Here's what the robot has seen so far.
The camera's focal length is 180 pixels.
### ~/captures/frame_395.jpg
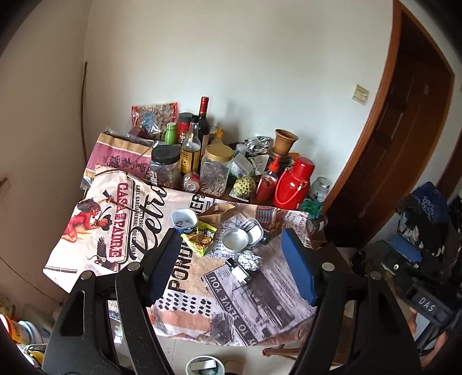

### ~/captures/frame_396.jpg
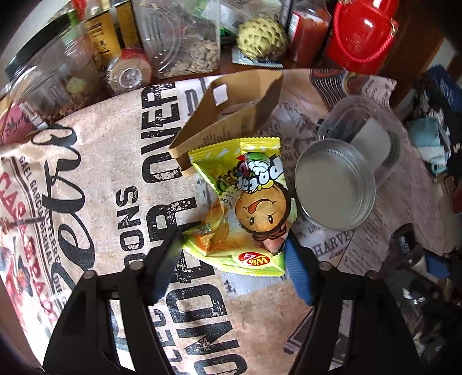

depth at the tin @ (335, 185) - 124 mm.
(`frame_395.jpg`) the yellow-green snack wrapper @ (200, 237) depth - 445 mm.
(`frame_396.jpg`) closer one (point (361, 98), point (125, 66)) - Point (361, 98).
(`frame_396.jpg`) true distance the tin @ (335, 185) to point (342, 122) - 56 mm.
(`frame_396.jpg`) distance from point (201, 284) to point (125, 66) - 219 mm.
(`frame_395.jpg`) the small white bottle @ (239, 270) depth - 379 mm.
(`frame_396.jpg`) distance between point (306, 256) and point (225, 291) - 59 mm.
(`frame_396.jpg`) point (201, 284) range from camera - 106 mm.
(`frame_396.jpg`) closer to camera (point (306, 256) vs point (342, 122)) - Point (306, 256).
